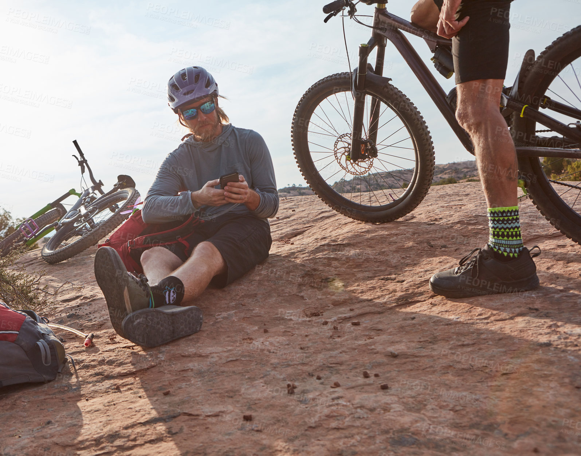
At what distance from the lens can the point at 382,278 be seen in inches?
114

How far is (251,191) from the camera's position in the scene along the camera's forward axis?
2990mm

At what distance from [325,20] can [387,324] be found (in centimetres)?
282

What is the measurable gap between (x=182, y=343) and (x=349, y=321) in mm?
883

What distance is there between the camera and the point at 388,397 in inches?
58.6

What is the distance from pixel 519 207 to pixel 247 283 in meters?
2.44

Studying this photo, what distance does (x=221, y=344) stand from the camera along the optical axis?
2.20 m

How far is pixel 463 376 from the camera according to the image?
1.55 m

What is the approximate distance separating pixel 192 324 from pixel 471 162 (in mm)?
14110

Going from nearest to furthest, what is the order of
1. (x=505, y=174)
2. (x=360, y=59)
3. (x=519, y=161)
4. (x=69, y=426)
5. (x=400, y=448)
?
(x=400, y=448) → (x=69, y=426) → (x=505, y=174) → (x=519, y=161) → (x=360, y=59)

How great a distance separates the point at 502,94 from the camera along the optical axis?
271 centimetres

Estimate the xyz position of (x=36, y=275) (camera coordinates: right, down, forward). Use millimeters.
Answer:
(-2958, 557, 5086)

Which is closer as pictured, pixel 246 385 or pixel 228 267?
pixel 246 385

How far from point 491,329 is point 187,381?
1323mm

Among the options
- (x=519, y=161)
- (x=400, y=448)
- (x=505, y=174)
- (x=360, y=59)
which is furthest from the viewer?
(x=360, y=59)

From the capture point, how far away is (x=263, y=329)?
7.70 ft

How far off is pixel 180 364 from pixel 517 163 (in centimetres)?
197

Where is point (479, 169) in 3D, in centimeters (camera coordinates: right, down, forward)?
(103, -32, 237)

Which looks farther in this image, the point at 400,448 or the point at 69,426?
the point at 69,426

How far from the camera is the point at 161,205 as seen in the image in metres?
3.02

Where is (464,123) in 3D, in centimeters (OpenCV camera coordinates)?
(97, -58, 242)

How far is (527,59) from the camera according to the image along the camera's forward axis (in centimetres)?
262

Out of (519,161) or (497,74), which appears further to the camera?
(519,161)
